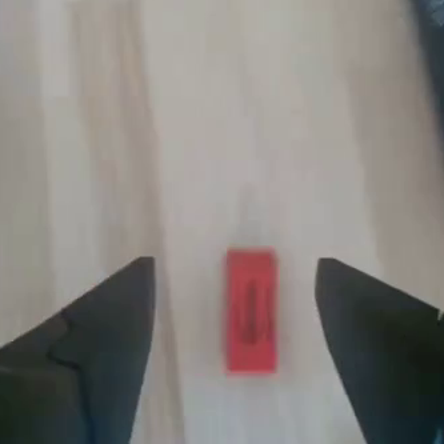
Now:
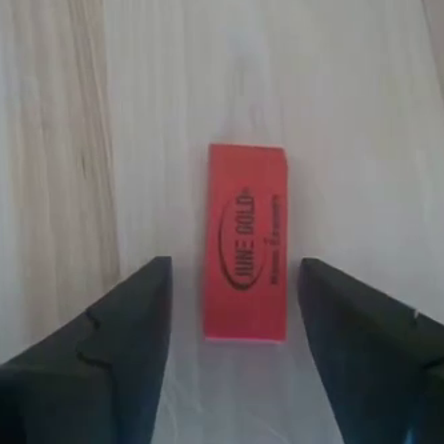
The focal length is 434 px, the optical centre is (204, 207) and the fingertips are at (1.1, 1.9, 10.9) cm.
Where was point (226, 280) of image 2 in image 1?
[240, 338]
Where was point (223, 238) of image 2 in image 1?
[237, 312]
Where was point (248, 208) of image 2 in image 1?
[253, 295]
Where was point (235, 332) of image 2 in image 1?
[246, 368]
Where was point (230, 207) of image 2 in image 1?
[241, 292]
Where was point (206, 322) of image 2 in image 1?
[228, 362]
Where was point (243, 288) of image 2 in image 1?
[250, 343]
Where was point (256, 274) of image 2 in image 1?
[258, 335]
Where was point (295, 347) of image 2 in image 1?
[283, 377]
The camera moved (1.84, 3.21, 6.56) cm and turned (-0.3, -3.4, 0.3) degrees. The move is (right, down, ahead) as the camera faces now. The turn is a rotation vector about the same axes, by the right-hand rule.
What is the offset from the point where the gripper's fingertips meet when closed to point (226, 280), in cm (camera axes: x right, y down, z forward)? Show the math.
In image 1: (240, 338)
Lens distortion: small
Without the rotation = (240, 338) rotated by (0.3, 3.4, -0.3) degrees = (267, 336)
Disparity in y = 336 - 280 = 56 px
Pixels from centre = 336 - 207 = 129 px
Depth = (focal length * move down - pixels from centre * move ahead) / disparity = (434 * 3.21 - 129 * 6.56) / 56 = (1393.14 - 846.24) / 56 = 546.9 / 56 = 9.8 cm
Right of the camera = (x - centre x) * depth / focal length = (226 - 204) * 9.8 / 434 = 0.5 cm
Down from the camera = (y - centre y) * depth / focal length = (280 - 207) * 9.8 / 434 = 1.6 cm
From the fingertips = (right, down, depth) - fingertips = (0.5, 1.6, 9.8) - (1.1, 1.9, 10.9) = (-0.6, -0.3, -1.1) cm
Is that point where the fingertips would close? yes
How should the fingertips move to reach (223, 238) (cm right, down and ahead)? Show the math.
In image 1: (237, 312)
Lens distortion: small
Without the rotation = (237, 312) rotated by (0.3, 3.4, -0.3) degrees = (264, 310)
Disparity in y = 310 - 238 = 72 px
Pixels from centre = 310 - 207 = 103 px
Depth = (focal length * move down - pixels from centre * move ahead) / disparity = (434 * 3.21 - 103 * 6.56) / 72 = (1393.14 - 675.68) / 72 = 717.46 / 72 = 10.0 cm
Right of the camera = (x - centre x) * depth / focal length = (223 - 204) * 10.0 / 434 = 0.4 cm
Down from the camera = (y - centre y) * depth / focal length = (238 - 207) * 10.0 / 434 = 0.7 cm
From the fingertips = (right, down, depth) - fingertips = (0.4, 0.7, 10.0) - (1.1, 1.9, 10.9) = (-0.7, -1.2, -0.9) cm
Is that point where the fingertips would close? maybe
